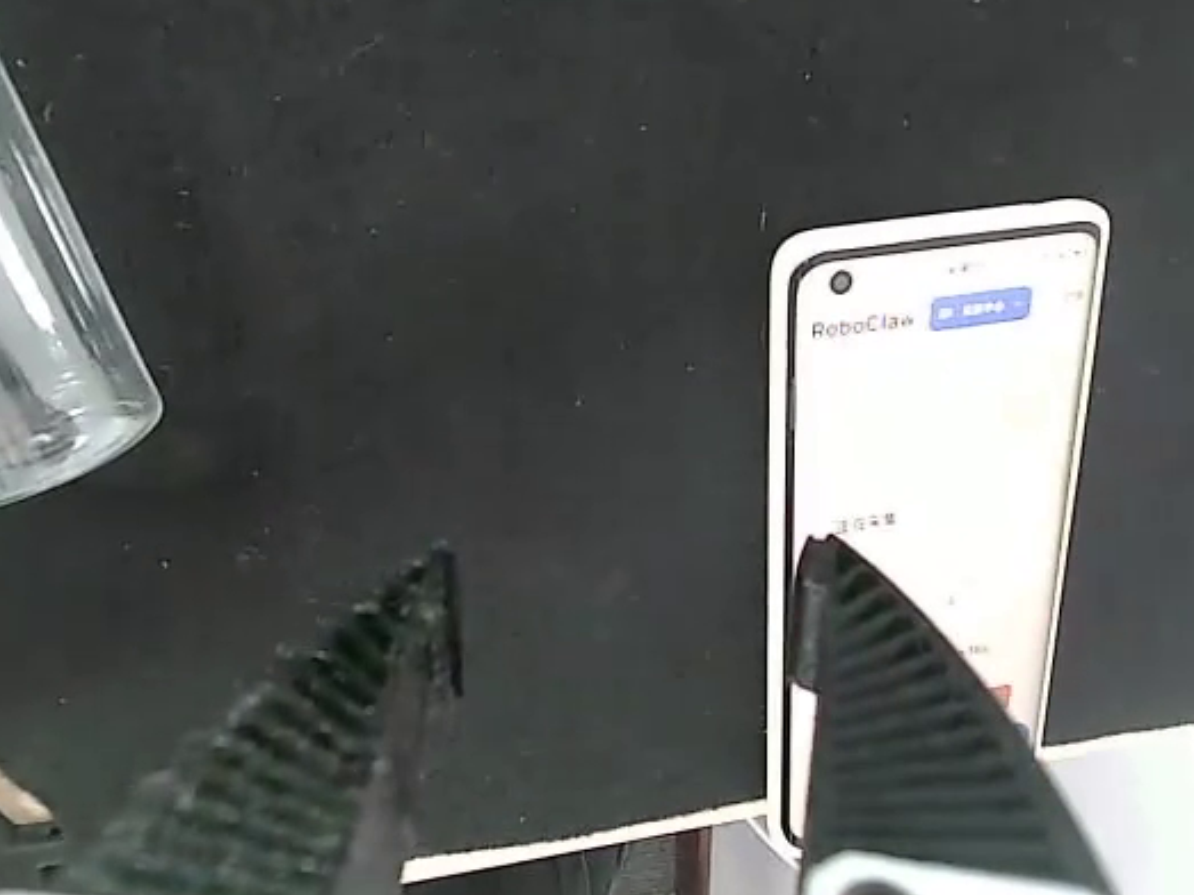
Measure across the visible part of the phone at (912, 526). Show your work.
True size ≈ 7.2 cm
Opposite edges: (771, 526), (1068, 528)
Size in pixels = √((1068 - 771)² + (528 - 526)²) = 297 px
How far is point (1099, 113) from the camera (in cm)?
20.9
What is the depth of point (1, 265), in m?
0.16
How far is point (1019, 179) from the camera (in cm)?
21.2
